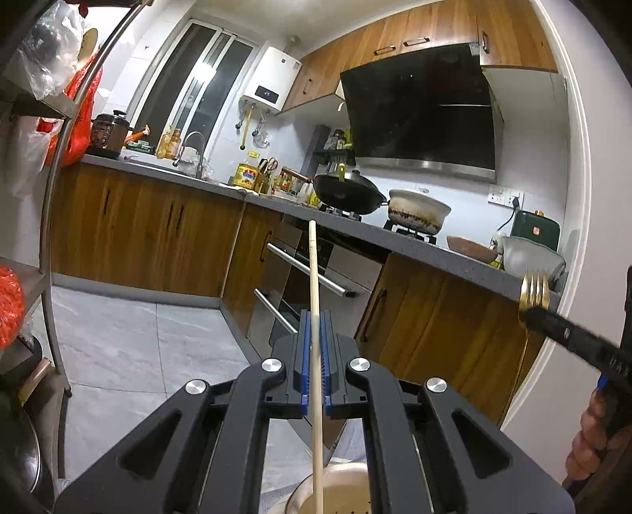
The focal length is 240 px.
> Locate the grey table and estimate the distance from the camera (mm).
(415, 241), 506 mm
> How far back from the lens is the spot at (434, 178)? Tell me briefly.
Roughly 1076 mm from the viewpoint.
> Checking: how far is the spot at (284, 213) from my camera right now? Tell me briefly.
About 983 mm from the camera.
